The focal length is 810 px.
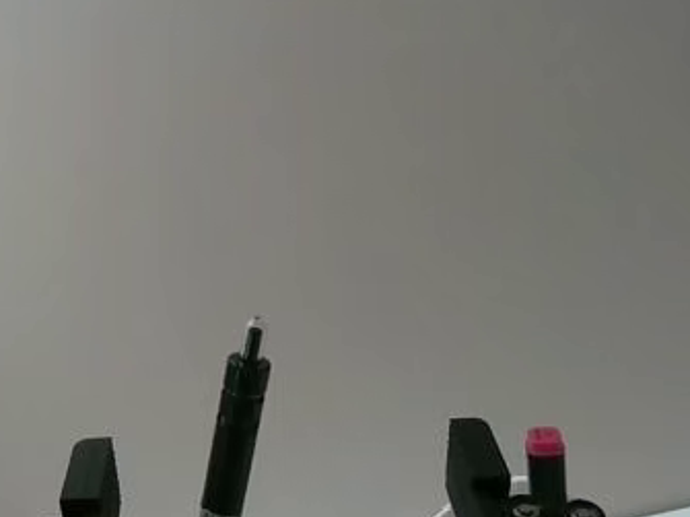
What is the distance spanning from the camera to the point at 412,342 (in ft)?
1.591

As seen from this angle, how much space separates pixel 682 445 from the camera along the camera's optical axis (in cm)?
45.4

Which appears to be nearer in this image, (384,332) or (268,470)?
(384,332)

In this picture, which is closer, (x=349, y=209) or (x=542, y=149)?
(x=542, y=149)

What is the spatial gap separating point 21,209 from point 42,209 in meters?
0.018

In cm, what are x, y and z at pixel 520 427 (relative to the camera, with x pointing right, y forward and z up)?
(10.0, 48.7, -9.7)

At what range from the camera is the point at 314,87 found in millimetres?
423

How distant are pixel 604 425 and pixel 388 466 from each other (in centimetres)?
14.5

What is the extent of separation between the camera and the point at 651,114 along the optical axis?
37.2 cm

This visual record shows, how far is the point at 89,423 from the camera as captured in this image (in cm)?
63.8

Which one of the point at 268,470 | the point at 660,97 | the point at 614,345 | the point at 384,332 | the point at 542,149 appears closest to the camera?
the point at 660,97

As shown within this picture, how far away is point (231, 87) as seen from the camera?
43.9cm

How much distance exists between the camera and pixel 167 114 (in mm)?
463

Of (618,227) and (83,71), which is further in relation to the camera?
(83,71)

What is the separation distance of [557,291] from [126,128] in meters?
0.263

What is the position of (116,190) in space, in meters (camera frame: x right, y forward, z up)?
(-0.146, 0.507, 0.044)

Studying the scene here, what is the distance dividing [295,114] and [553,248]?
0.493 ft

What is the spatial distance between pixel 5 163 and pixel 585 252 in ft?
1.217

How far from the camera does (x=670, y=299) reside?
41.5 cm

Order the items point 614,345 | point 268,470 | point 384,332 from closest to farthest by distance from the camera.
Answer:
point 614,345
point 384,332
point 268,470

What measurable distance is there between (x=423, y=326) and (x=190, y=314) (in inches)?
6.32

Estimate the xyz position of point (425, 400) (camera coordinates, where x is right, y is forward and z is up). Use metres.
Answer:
(0.047, 0.504, -0.085)

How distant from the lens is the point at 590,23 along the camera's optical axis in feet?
1.185
